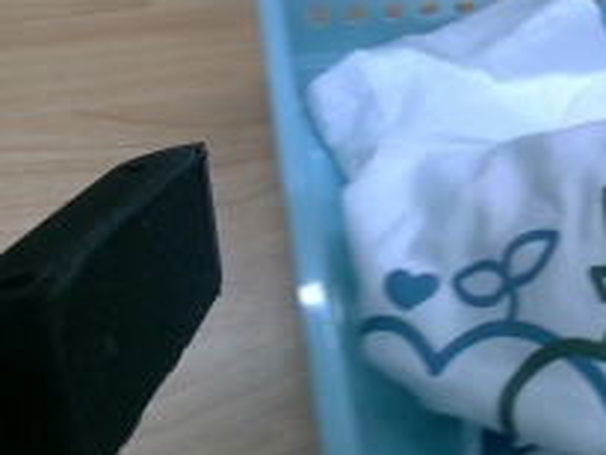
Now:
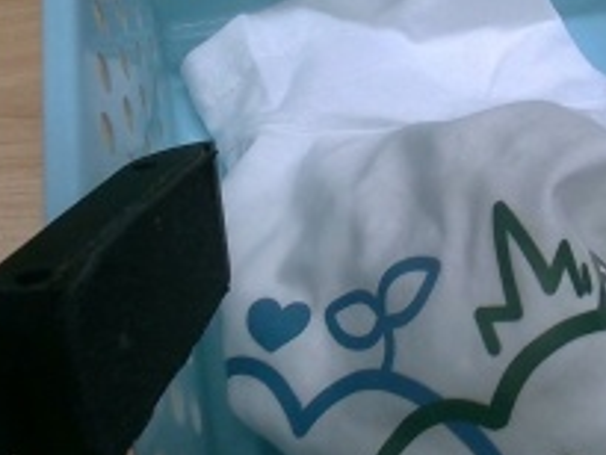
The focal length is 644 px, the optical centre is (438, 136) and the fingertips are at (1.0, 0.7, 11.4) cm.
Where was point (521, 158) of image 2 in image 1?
out of view
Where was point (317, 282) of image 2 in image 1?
[445, 255]
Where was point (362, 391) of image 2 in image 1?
[489, 338]
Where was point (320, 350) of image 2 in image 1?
[450, 307]
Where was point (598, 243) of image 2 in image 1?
out of view
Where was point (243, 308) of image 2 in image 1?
[379, 278]
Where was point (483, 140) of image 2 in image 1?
[588, 143]
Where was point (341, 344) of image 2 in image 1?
[469, 302]
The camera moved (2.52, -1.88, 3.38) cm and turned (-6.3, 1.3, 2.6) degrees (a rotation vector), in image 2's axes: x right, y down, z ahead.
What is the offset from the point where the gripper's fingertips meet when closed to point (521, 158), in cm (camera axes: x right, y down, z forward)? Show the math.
In image 1: out of view, so can't triangulate
Depth by eye ≈ 12.3 cm
Right of the camera = (x - centre x) × depth / focal length = (521 - 438) × 12.3 / 644 = 1.6 cm
Down from the camera = (y - centre y) × depth / focal length = (158 - 136) × 12.3 / 644 = 0.4 cm
Offset = (right, down, depth) - fingertips = (1.6, 0.4, 12.3) - (1.0, 0.7, 11.4) = (0.6, -0.3, 0.9) cm
Is that point where the fingertips would close? maybe
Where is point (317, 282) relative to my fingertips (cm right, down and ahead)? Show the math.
In image 1: (445, 255)
Lens distortion: small
Corrected for the turn = (445, 255) rotated by (6.3, -1.3, -2.6) degrees = (434, 183)
Parallax in x = 434 - 317 = 117 px
Pixels from centre = 434 - 438 = -4 px
Depth = (focal length × move right - pixels from centre × move ahead) / parallax = (644 × 2.52 - (-4) × 3.38) / 117 = (1622.88 - (-13.52)) / 117 = 1636.4 / 117 = 14.0 cm
Right of the camera = (x - centre x) × depth / focal length = (317 - 438) × 14.0 / 644 = -2.6 cm
Down from the camera = (y - centre y) × depth / focal length = (282 - 136) × 14.0 / 644 = 3.2 cm
Offset = (right, down, depth) - fingertips = (-2.6, 3.2, 14.0) - (1.0, 0.7, 11.4) = (-3.6, 2.5, 2.6) cm
Is that point where the fingertips would close? no
